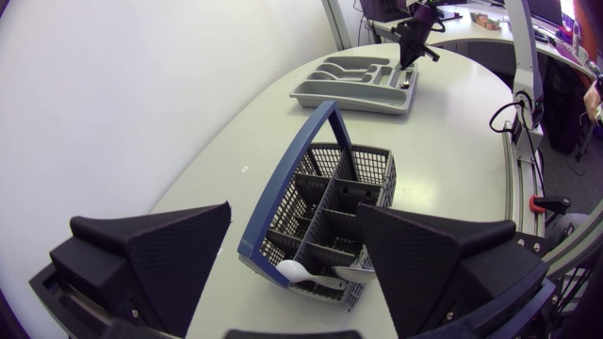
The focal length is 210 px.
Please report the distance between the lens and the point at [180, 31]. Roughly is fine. 0.57 m
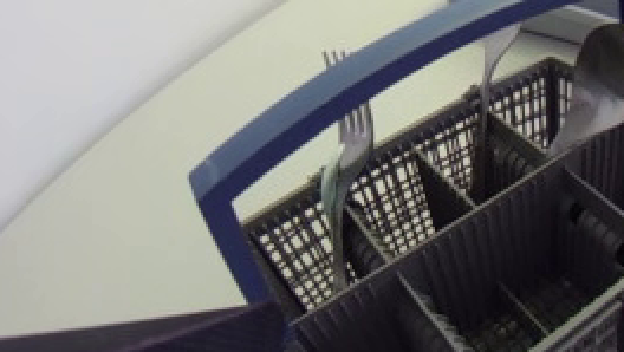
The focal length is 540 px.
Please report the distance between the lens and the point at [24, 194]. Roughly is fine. 0.71 m
